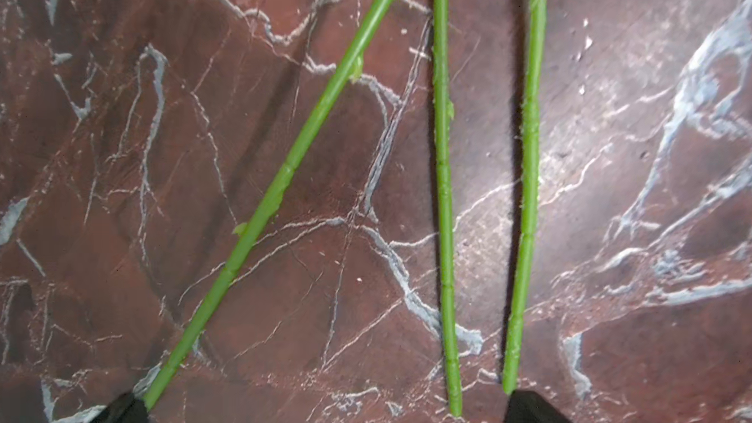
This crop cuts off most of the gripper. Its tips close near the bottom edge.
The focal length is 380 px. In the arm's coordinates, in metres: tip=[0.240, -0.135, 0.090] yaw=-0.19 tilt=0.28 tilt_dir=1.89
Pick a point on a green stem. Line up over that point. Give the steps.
Green stem: at (272, 200)
Where the gripper would land: (350, 270)
Error right in the picture ~ -0.035 m
Error up in the picture ~ 0.030 m
Picture right, in the arm's axes = (cos(yaw), sin(yaw)) = (cos(-0.19), sin(-0.19)) = (0.982, -0.189)
Picture up, in the arm's axes = (-sin(yaw), cos(yaw)) = (0.189, 0.982)
Move = error right * picture right + error up * picture up = -0.035 * (0.982, -0.189) + 0.030 * (0.189, 0.982) = (-0.029, 0.036) m
Goal = tip + move = (0.240, -0.135) + (-0.029, 0.036) = (0.211, -0.099) m
Length of the move = sqrt((-0.029)**2 + 0.036**2) = 0.046 m
Lined up already (within 0.02 m)? 0.046 >= 0.02, so no
